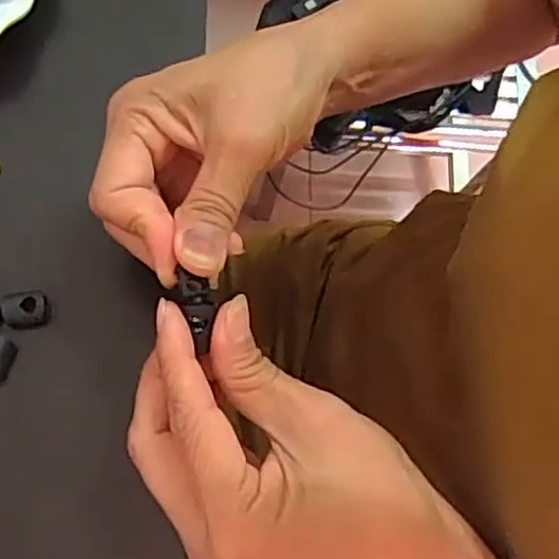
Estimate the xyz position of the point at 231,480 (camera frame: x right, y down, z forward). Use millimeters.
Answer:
(-17, 66, 229)

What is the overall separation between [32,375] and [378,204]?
87.6cm

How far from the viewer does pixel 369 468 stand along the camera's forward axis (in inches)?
9.72

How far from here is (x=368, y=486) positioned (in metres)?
0.244

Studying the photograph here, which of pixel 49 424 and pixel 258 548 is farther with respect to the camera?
pixel 49 424

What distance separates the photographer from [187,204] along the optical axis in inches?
10.05

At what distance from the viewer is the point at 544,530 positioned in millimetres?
257

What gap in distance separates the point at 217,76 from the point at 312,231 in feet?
1.090

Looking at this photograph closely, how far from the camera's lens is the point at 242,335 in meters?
0.256

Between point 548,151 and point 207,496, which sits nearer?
point 207,496

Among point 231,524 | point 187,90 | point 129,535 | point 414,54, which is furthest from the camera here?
point 414,54

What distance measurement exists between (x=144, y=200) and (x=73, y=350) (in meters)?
0.093

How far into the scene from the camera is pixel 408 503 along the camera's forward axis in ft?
0.814

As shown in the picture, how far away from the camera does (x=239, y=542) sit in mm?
225

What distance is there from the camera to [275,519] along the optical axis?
8.93 inches

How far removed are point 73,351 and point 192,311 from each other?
8.4 centimetres

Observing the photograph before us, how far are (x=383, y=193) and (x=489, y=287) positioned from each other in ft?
2.824

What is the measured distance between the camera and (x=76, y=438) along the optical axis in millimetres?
294

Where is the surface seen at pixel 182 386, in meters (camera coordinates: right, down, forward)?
(-0.035, 0.038, 0.239)

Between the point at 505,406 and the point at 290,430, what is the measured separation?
8.0 centimetres

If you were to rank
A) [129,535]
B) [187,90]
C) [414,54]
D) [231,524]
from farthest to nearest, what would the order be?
[414,54]
[129,535]
[187,90]
[231,524]

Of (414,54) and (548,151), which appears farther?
(414,54)

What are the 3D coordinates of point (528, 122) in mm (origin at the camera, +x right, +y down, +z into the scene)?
(100, -66, 303)
